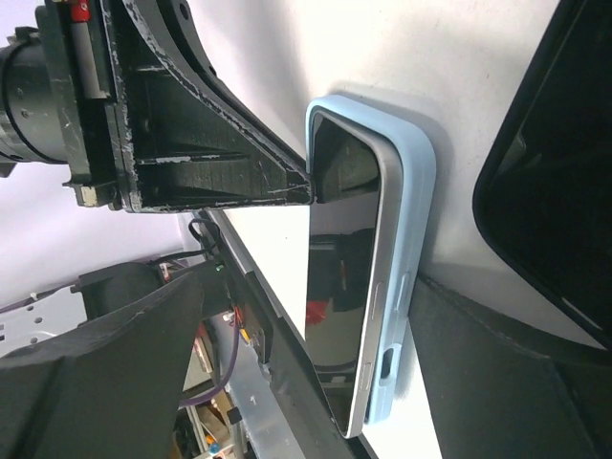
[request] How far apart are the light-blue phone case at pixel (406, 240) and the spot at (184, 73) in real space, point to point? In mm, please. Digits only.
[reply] 112
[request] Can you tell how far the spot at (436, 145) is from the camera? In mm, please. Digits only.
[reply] 123
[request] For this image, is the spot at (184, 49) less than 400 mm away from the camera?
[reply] yes
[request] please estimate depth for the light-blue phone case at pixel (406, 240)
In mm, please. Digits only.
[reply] 127
